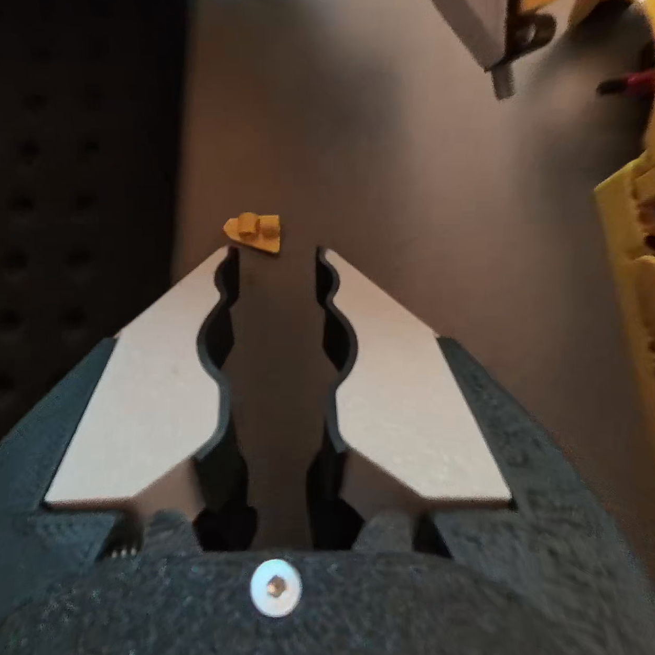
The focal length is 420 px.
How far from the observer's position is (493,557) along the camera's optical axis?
6.1 centimetres

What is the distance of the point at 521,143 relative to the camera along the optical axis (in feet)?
0.54

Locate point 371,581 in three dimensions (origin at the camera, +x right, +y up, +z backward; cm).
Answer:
(0.5, -3.0, -5.3)

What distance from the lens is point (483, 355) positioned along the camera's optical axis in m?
0.15

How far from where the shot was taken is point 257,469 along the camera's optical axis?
149 mm

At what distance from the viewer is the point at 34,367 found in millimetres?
133

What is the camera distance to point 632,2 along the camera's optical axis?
6.63 inches

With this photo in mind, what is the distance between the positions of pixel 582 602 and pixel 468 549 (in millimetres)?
13

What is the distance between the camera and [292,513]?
0.15 meters

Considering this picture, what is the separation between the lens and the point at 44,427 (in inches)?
2.77

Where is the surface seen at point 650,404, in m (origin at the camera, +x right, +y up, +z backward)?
(0.102, -0.024, -0.150)

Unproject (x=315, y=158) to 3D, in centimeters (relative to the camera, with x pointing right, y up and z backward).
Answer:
(-0.6, 6.8, -16.4)

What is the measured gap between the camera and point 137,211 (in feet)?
0.47

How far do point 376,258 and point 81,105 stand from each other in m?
0.13
